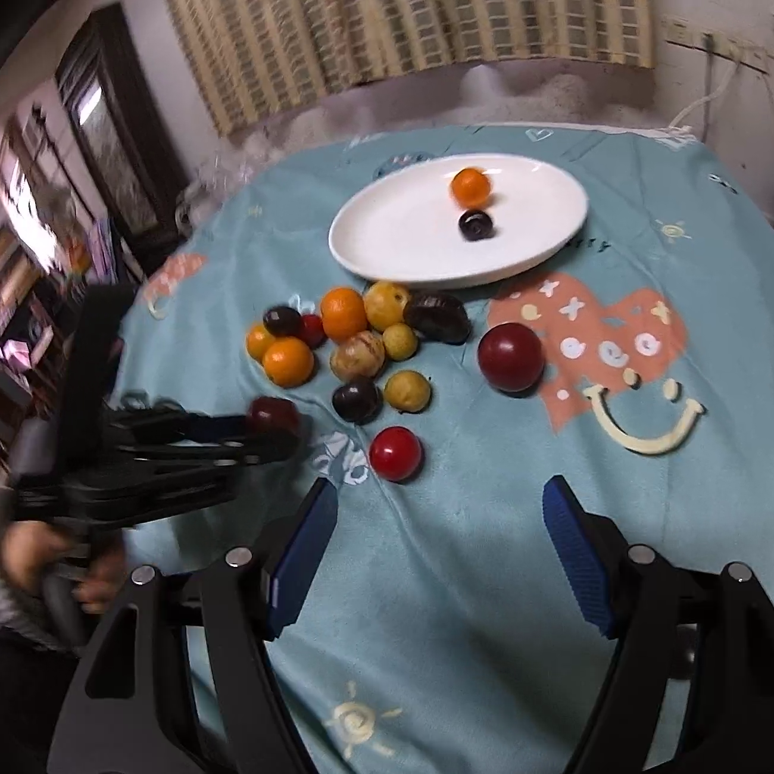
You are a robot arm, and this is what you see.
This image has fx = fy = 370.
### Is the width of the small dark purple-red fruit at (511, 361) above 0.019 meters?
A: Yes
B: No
A: Yes

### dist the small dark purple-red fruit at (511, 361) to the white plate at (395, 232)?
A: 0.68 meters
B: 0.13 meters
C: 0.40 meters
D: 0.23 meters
D: 0.23 meters

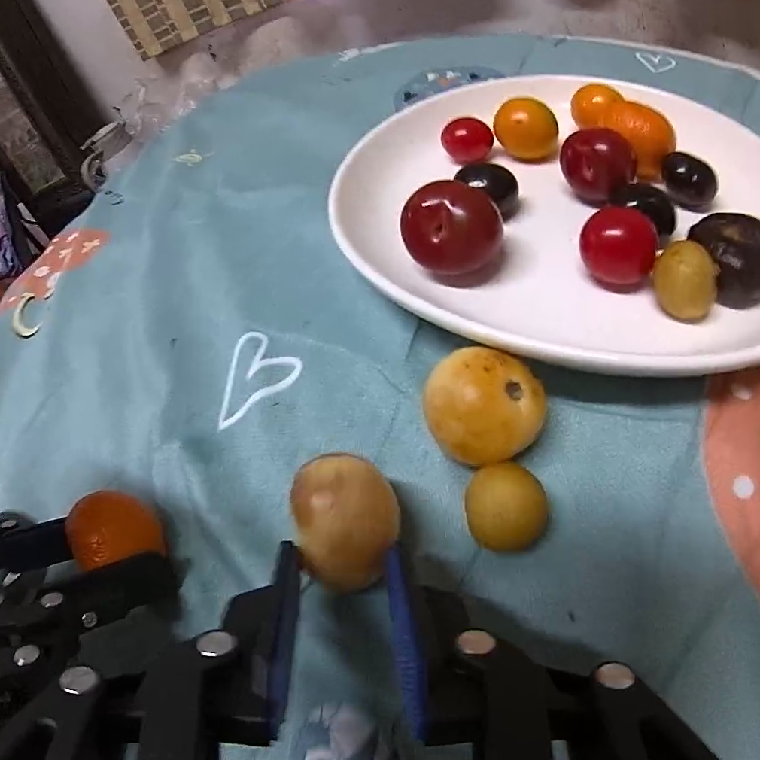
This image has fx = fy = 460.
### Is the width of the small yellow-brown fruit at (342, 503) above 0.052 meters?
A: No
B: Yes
A: No

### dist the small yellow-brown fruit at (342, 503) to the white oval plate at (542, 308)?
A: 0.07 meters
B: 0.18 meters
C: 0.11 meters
C: 0.11 meters

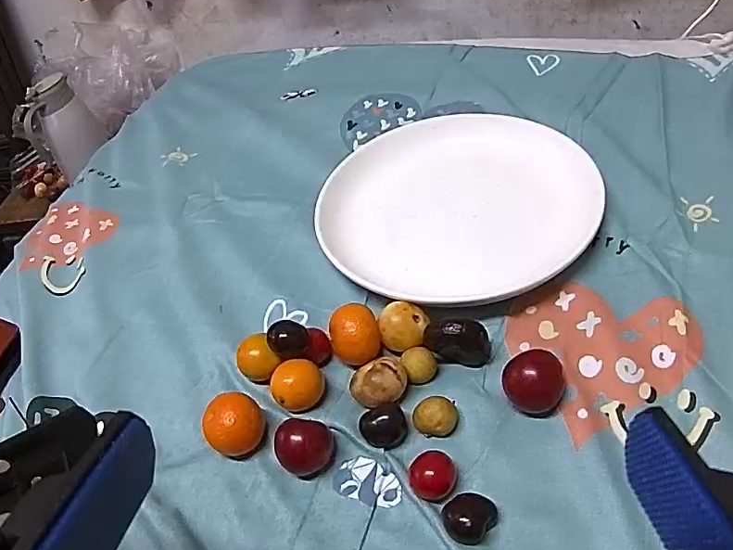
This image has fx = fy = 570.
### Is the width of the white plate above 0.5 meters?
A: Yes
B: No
B: No

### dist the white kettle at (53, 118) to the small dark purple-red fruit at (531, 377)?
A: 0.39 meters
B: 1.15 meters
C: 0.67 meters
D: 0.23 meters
B: 1.15 meters

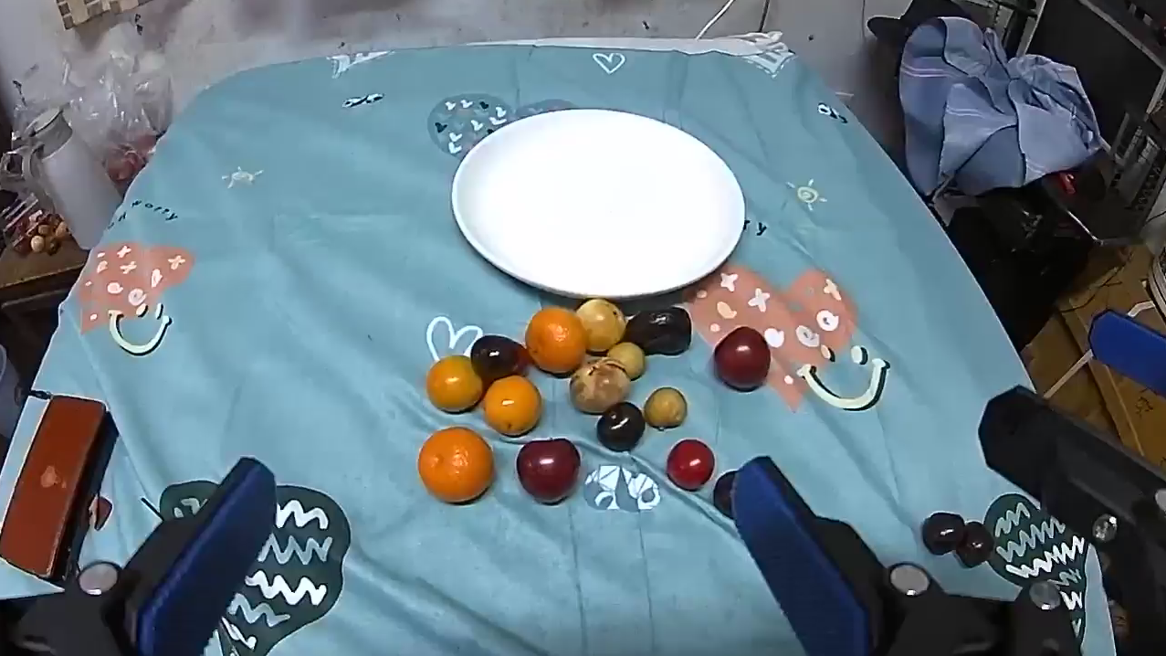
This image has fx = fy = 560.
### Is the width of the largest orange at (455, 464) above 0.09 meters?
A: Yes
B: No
B: No

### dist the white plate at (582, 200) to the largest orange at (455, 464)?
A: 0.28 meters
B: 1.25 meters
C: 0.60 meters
A: 0.28 meters

